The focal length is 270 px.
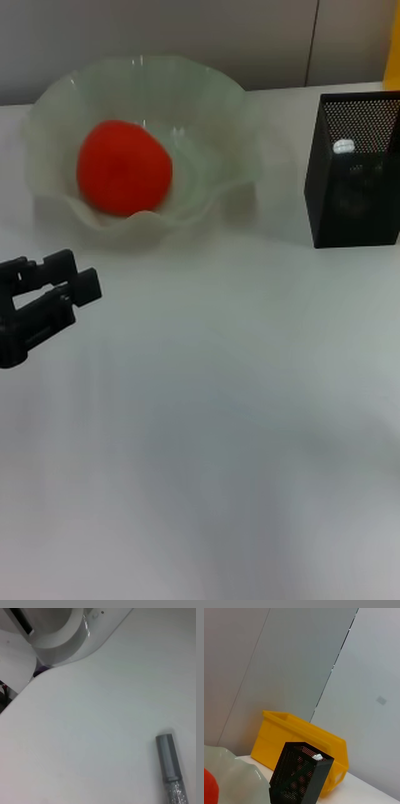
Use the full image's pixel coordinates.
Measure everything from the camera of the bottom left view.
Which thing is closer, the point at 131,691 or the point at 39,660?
the point at 131,691

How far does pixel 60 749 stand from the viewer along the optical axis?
0.208m

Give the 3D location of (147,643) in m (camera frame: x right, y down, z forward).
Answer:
(0.040, -0.051, 0.221)

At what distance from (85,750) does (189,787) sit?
0.268 feet

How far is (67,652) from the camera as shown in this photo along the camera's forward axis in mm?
682

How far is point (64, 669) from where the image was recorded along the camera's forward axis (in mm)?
220

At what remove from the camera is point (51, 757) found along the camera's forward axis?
0.207 meters

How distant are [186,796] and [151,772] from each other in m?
0.029

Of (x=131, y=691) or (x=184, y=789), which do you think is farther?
(x=131, y=691)

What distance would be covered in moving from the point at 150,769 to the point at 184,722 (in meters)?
0.044

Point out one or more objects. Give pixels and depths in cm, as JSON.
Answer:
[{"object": "grey cap", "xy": [170, 767], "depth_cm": 19.1}]

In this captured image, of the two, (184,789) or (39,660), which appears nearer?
(184,789)

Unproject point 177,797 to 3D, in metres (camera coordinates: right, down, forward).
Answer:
(0.056, 0.064, 0.188)

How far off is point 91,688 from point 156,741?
6.5cm

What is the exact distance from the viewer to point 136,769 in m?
0.201

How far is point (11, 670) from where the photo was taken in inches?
29.02

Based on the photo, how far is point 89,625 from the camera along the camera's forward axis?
73.2cm

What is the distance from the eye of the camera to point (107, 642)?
0.223 meters
